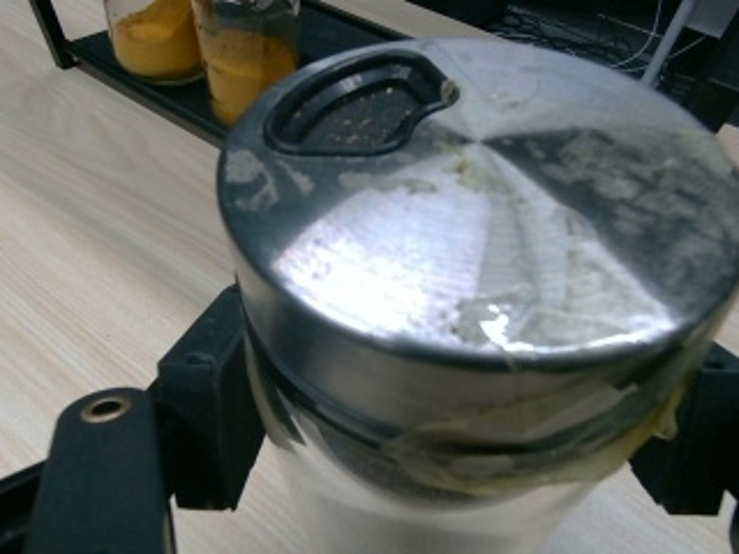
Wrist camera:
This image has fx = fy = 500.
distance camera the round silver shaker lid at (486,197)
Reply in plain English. It's 5.9 cm away.
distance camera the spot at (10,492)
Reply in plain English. It's 6.3 cm away.
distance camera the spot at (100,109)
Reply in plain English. It's 33.6 cm away.
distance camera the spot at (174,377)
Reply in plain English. It's 7.1 cm away.
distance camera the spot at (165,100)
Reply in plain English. It's 32.7 cm away.
